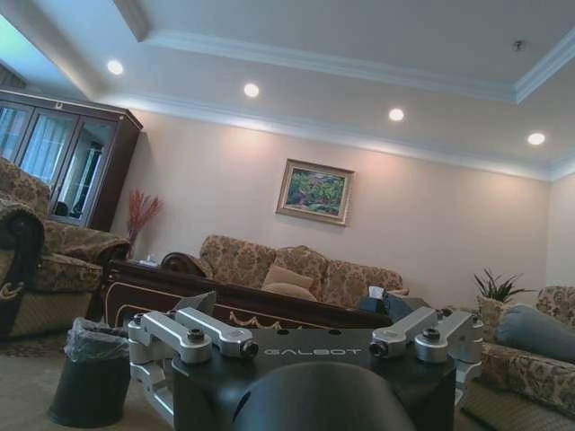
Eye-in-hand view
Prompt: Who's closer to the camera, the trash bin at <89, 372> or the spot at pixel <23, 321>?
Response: trash bin at <89, 372>

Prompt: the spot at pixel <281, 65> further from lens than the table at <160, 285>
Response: yep

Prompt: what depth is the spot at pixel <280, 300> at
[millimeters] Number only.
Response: 1647

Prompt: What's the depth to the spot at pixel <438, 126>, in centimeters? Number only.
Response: 372.9

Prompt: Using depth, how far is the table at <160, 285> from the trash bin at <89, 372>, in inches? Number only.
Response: 24.1

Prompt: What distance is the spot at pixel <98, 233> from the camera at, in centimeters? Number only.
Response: 249.0

